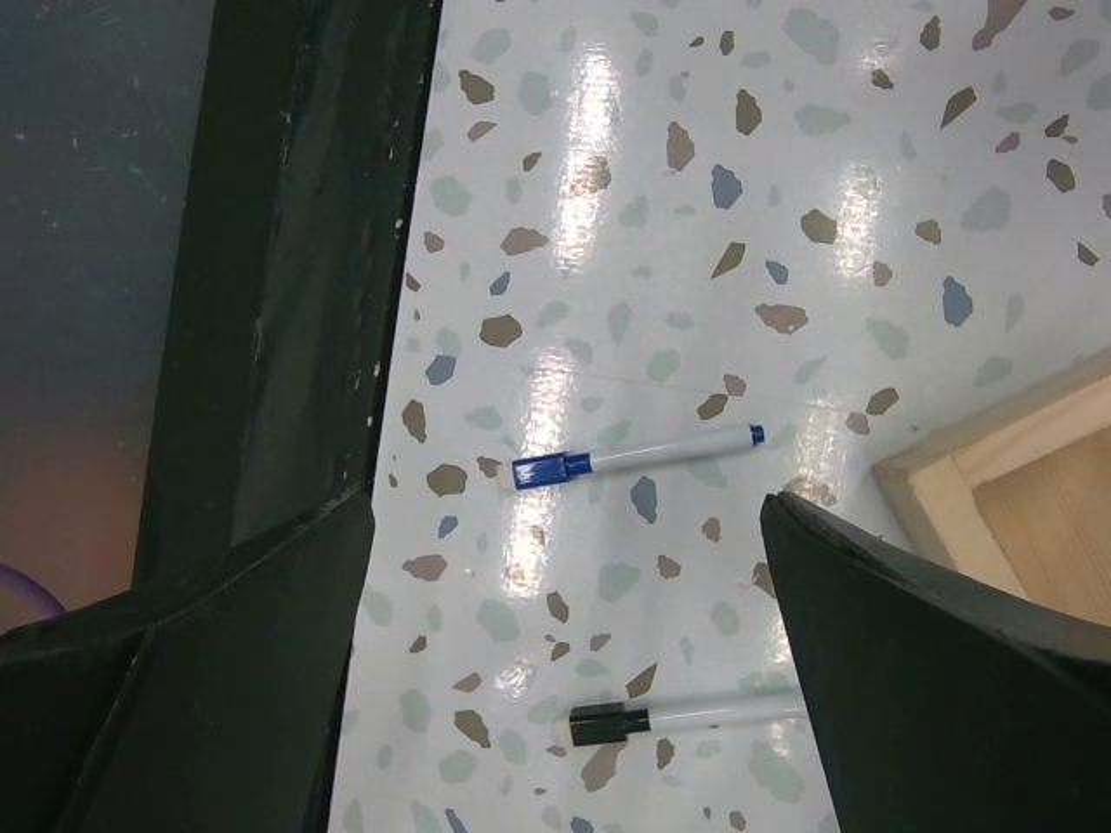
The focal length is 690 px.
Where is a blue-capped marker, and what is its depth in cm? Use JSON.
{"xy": [549, 469], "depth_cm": 28.9}
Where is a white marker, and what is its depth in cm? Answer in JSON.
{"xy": [611, 721], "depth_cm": 28.1}
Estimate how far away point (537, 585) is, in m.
0.299
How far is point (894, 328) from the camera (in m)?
0.272
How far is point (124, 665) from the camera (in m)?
0.069
